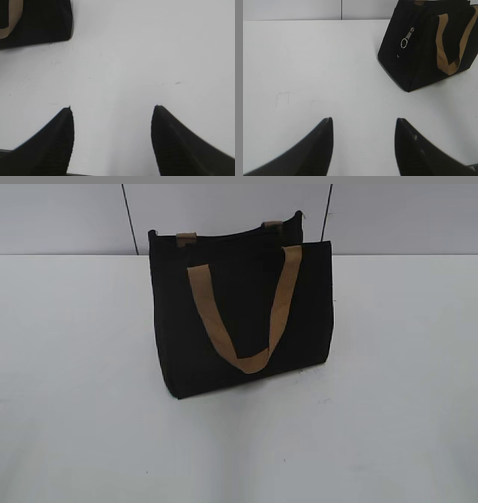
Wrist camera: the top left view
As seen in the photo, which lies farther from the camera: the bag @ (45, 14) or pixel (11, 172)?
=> bag @ (45, 14)
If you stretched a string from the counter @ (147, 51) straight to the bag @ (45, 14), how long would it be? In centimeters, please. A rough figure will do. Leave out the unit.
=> 22
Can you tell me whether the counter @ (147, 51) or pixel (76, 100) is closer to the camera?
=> pixel (76, 100)
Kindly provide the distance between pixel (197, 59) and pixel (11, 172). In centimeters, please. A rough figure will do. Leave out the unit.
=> 41
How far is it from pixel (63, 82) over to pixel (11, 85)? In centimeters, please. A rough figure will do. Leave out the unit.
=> 10
